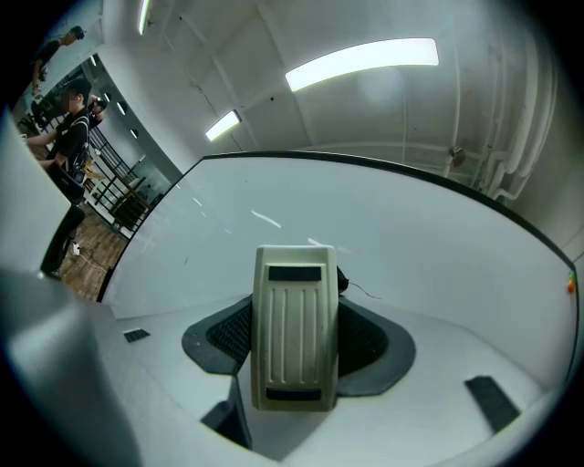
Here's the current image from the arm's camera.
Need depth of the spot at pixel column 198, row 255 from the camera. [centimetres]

18.2 centimetres

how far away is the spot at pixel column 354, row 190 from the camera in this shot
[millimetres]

175 millimetres

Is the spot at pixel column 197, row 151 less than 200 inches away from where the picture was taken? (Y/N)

Y

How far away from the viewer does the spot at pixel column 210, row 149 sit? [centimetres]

329.9 centimetres

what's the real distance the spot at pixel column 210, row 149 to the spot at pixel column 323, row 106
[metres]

3.333 metres

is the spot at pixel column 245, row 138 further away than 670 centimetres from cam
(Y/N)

N

